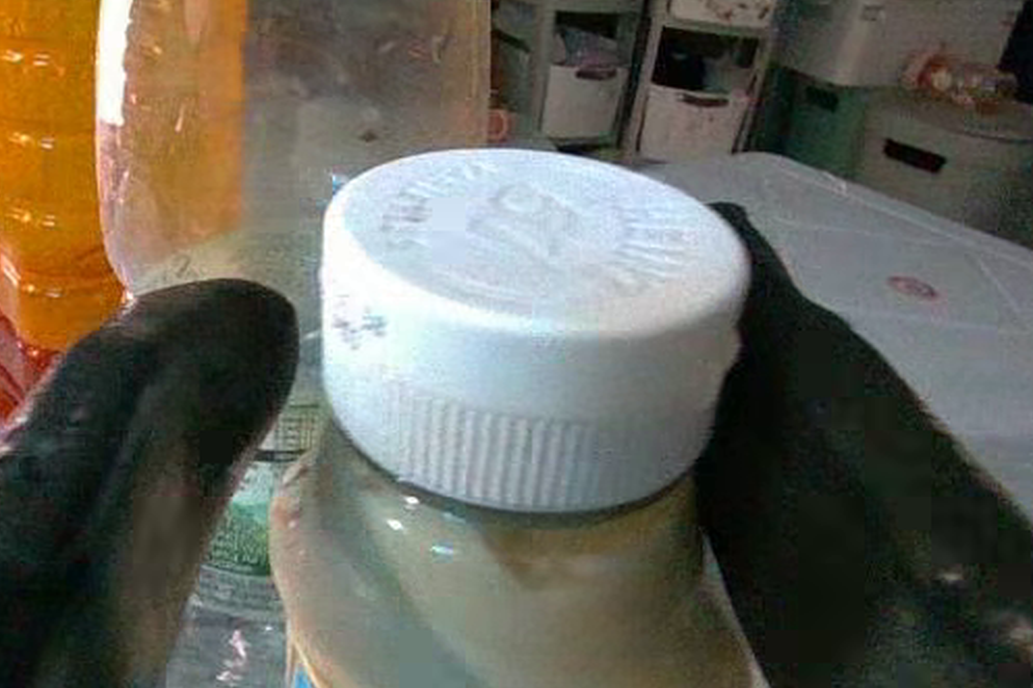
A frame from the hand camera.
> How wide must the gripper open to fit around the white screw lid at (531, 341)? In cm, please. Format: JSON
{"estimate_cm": 3.4}
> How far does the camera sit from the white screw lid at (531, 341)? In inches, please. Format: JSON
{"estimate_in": 2.4}
